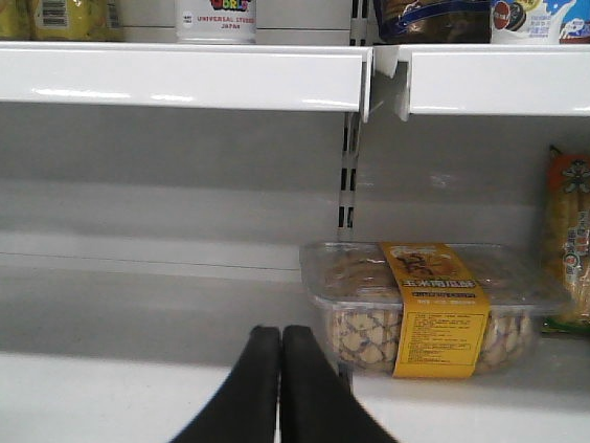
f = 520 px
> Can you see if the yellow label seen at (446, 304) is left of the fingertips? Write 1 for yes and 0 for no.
0
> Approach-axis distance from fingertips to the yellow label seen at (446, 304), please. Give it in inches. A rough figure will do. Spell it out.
Eleven inches.
